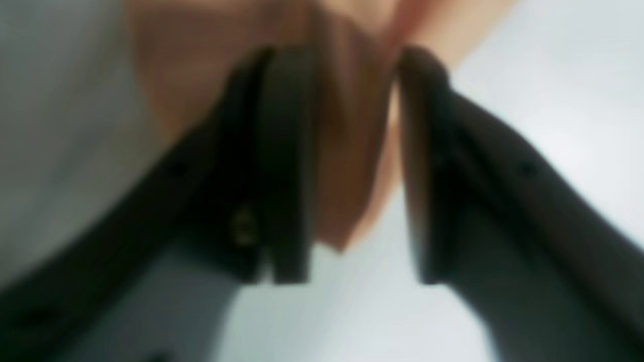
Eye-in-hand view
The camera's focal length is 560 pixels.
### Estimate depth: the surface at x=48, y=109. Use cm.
I'd say 14.8 cm.

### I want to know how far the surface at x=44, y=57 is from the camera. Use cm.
14.4 cm from the camera.

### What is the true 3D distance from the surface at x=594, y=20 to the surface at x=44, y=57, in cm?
It comes to 15.4 cm.

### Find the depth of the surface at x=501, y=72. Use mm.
It's about 159 mm away.

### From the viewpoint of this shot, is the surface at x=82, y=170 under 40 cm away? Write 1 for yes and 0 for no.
1

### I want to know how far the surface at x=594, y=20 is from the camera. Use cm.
Maybe 15.8 cm.

